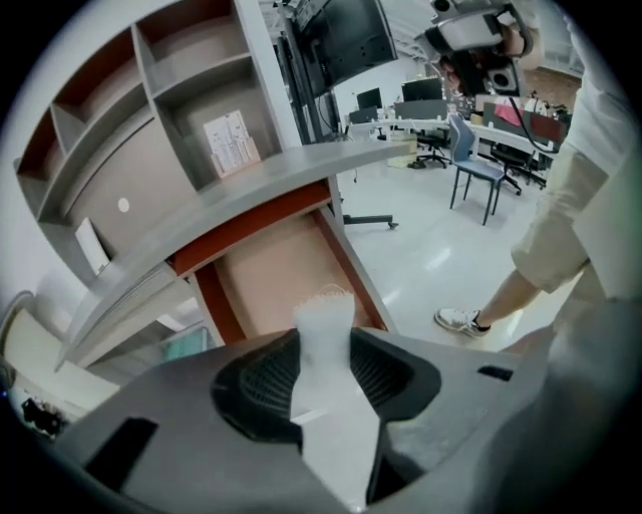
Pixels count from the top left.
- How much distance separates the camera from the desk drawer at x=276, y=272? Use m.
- I'd estimate 0.216 m.
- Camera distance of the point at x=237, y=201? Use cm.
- 9.8 cm, roughly.
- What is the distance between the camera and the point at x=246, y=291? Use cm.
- It's about 20.5 cm away.
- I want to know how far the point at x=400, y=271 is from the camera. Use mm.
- About 852 mm from the camera.
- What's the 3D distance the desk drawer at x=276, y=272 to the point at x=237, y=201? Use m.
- Somewhere around 0.135 m.
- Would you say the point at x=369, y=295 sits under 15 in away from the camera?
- yes
